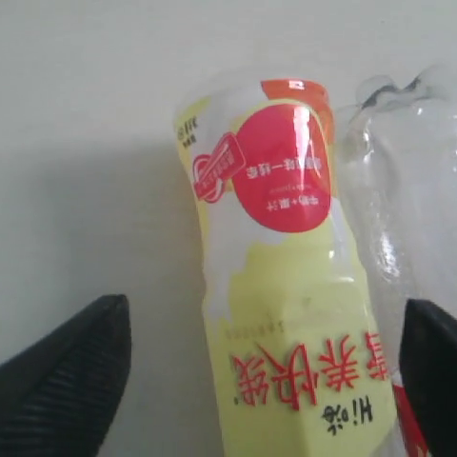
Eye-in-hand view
TCP centering move for the bottle at (303, 385) - 0 inches to the right; 1 inch down.
the bottle at (303, 385) camera distance - 5 inches.
